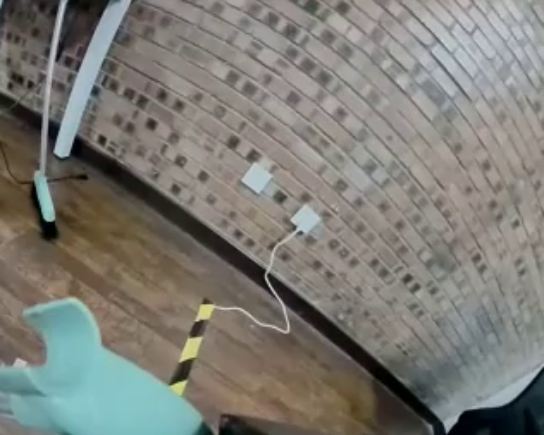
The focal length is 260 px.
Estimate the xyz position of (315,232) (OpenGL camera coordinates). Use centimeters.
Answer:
(17.6, -5.9, -108.4)

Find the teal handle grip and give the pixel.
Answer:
(119, 416)

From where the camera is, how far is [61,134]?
0.84m

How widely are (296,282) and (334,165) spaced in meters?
0.52

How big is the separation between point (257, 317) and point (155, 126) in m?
0.86

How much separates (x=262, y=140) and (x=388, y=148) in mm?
444

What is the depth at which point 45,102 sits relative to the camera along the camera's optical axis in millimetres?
531

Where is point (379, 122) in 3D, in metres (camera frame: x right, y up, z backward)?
(0.379, 0.331, -0.939)

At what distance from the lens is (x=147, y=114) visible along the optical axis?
3.039ft

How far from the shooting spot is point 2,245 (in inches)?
17.34

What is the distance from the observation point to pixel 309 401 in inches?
32.81

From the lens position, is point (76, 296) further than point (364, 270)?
No

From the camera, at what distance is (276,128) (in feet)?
3.13

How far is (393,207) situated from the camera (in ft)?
3.40

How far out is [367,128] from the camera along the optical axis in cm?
94.7

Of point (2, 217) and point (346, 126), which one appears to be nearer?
point (2, 217)

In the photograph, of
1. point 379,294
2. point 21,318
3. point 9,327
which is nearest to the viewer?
point 9,327

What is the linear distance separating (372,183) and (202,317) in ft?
2.56
